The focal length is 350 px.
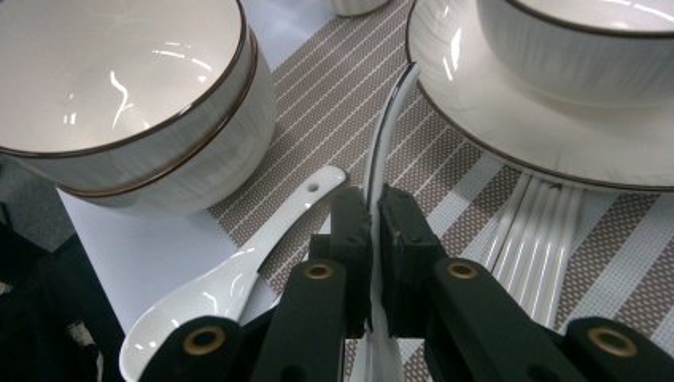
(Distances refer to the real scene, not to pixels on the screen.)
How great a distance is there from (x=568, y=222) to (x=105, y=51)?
9.26 inches

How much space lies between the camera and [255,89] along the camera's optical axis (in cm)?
15.0

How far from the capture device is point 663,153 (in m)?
0.143

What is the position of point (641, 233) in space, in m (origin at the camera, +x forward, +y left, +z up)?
(0.141, -0.125, -0.017)

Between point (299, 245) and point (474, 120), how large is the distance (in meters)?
0.107

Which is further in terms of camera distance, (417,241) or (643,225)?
(643,225)

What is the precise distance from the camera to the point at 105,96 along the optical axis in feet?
0.576

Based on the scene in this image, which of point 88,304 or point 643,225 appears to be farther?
point 88,304

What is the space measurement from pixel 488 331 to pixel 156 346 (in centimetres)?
15.1

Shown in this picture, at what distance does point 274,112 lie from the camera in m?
0.175

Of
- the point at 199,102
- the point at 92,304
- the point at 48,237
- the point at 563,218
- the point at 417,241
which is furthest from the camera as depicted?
the point at 48,237

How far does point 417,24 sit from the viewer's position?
186 millimetres

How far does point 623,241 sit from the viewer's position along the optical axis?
0.141 m

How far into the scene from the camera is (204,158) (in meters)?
0.140

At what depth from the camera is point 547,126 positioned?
0.537ft

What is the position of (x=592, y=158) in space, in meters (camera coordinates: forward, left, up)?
(0.150, -0.112, 0.014)

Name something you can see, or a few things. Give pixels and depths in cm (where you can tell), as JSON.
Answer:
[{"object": "white spoon", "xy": [390, 129]}, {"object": "saucer", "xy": [558, 120], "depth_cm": 16.4}]

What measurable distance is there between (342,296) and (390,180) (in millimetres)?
122
